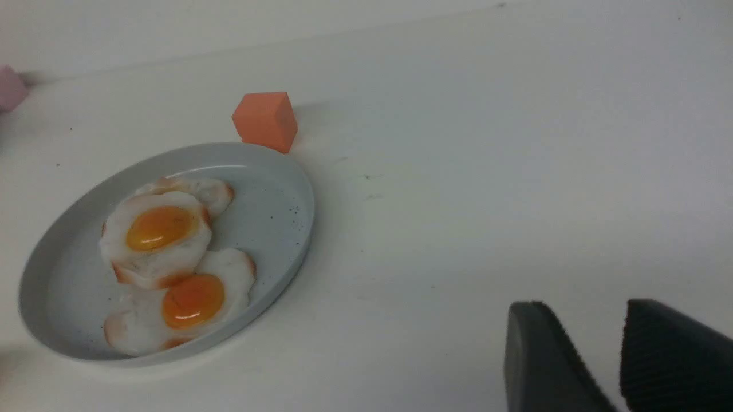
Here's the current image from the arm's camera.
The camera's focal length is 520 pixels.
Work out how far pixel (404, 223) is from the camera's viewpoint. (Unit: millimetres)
Around 328 mm.

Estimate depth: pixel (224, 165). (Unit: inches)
Around 15.5 in.

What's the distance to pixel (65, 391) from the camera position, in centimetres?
Around 27.5 cm.

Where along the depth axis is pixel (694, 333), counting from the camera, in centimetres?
Around 9.1 cm.

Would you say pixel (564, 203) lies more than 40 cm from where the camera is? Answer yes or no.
No.

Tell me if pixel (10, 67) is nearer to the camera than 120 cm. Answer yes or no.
Yes.

